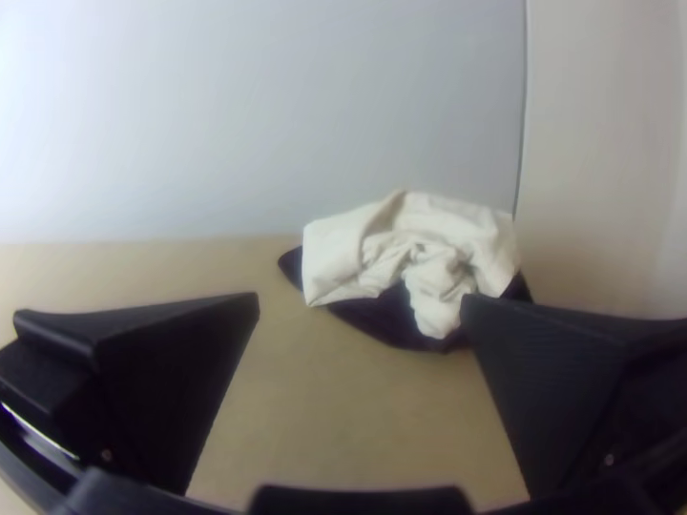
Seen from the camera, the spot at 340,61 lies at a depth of 55.5 cm.
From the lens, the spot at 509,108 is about 63.4 cm away.
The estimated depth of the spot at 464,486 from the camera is 16.5 cm.
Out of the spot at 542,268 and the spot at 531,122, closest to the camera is the spot at 531,122.
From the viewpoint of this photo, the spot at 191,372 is 7.0 cm away.
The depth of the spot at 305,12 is 50.1 cm.
